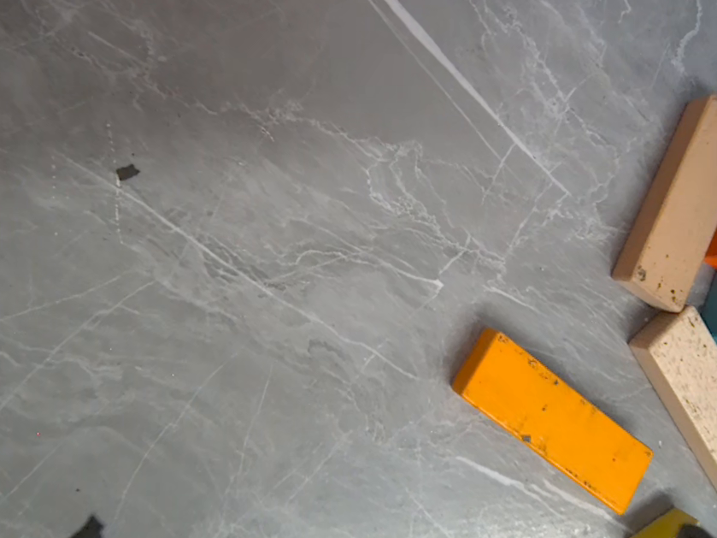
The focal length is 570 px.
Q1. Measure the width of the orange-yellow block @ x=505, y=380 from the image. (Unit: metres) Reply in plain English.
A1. To fit around the orange-yellow block @ x=505, y=380, the fingers should spread 0.028 m.

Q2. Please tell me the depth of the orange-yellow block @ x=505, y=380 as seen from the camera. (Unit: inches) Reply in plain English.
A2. The orange-yellow block @ x=505, y=380 has a depth from the camera of 8.8 in.

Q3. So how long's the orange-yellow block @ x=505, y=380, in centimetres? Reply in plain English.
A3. At its longest, the orange-yellow block @ x=505, y=380 measures roughly 8.8 cm.

